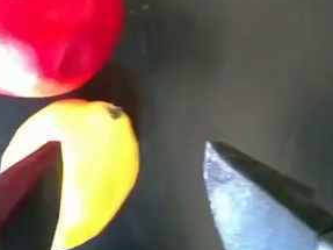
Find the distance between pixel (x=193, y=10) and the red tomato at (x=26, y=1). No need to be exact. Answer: roughly 8 centimeters
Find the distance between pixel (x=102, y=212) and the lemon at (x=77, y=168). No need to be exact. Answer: roughly 2 centimeters
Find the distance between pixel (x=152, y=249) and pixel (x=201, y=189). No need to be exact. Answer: roughly 4 centimeters
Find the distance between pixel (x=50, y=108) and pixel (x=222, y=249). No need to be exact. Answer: roughly 12 centimeters
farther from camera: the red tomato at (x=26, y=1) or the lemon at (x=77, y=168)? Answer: the lemon
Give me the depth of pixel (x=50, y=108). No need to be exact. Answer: roughly 14 centimeters
